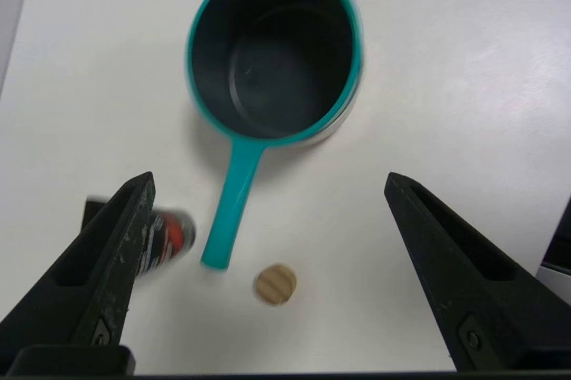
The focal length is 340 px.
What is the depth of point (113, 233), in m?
0.088
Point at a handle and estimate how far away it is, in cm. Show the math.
Position in the image: (247, 149)
Edges: (210, 267), (249, 141)
Size in the image = √((249 − 210)² + (267 − 141)²) = 132 px
Actual size ≈ 8.8 cm
Distance from the camera = focal length × actual size / size in the image = 340 × 8.8 / 132 = 22.7 cm
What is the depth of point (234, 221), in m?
0.227
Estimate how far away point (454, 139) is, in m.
0.267
